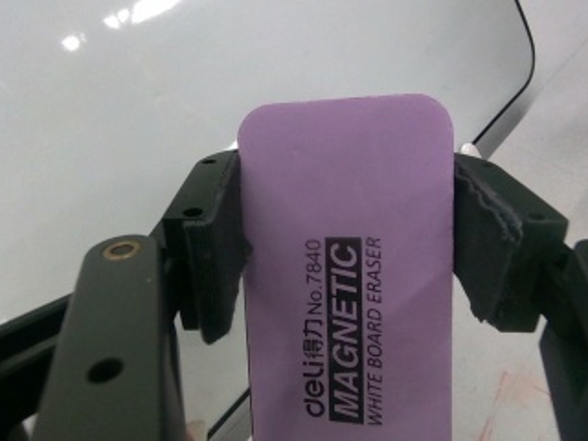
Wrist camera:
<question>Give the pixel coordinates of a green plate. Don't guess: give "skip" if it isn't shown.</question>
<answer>skip</answer>
<question>How far off is the surface at (568,302) from whoever took this picture? Report lengths in centimetres.</question>
<answer>6.8 cm.</answer>
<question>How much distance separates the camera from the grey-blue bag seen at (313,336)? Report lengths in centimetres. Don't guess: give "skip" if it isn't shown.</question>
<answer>skip</answer>
<question>How far is the purple rectangular magnetic whiteboard eraser seen at (348,267) from me, looking through this camera? Report lengths in centimetres. Don't guess: give "skip" if it isn't shown.</question>
<answer>9.7 cm.</answer>
